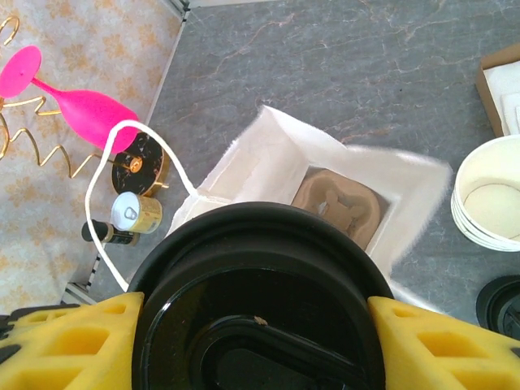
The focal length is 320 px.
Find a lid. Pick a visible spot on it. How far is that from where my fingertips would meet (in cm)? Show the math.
Where the fingertips would meet: at (264, 311), depth ≈ 9.3 cm
Lid: at (125, 207), depth ≈ 60.3 cm
Forward = object depth - fingertip depth = 60.3 - 9.3 = 51.0 cm
Right of the fingertips ≈ -26.3 cm
Down from the fingertips ≈ -0.6 cm
Straight-line distance = √(forward² + right² + down²) = √(51.0² + (-26.3)² + (-0.6)²) = 57.4 cm
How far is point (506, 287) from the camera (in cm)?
32.5
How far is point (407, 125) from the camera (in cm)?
46.7
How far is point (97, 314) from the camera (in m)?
0.077
